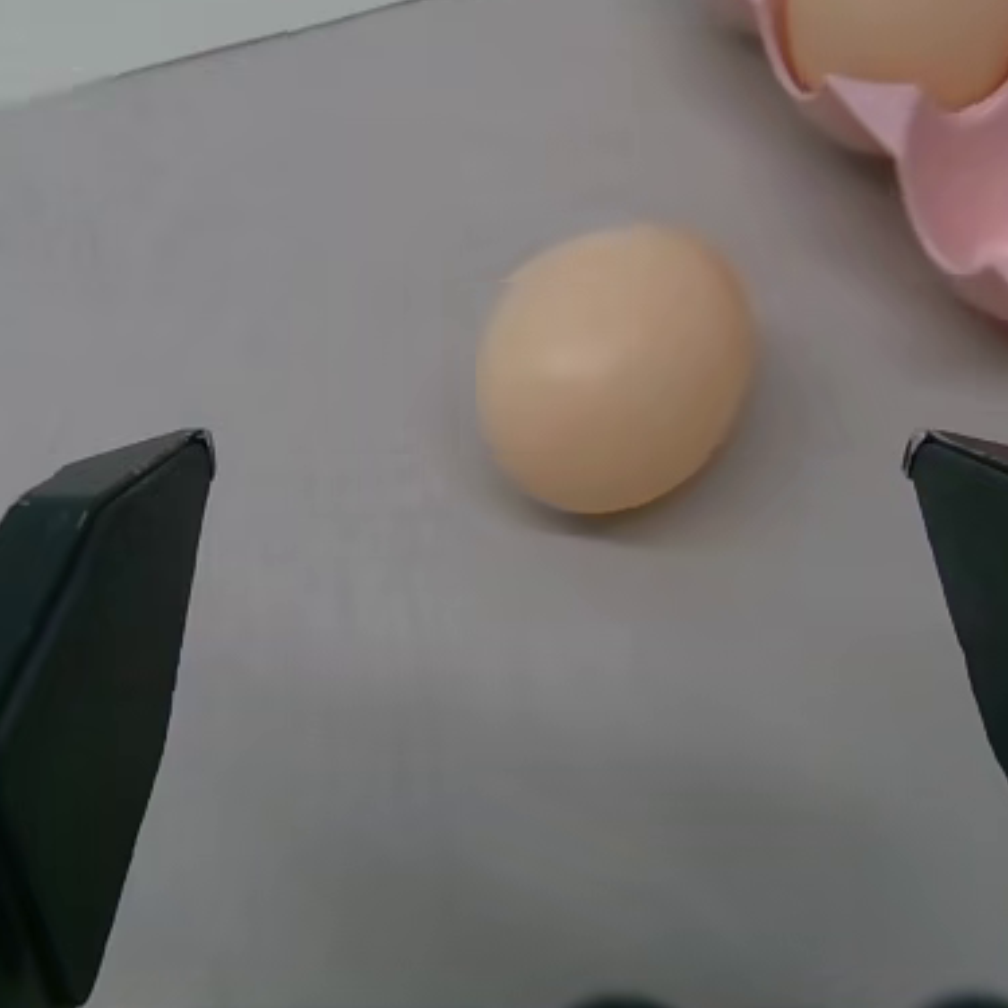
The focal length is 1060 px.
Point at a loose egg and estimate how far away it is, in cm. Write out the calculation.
Position in the image: (619, 366)
Endpoints: (616, 227), (616, 512)
Size in the image = 512 - 227 = 285 px
Actual size ~ 4.2 cm
Depth = focal length * actual size / size in the image = 1060 * 4.2 / 285 = 15.6 cm
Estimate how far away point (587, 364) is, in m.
0.147
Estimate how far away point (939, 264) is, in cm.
16.8
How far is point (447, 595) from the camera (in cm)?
16.1
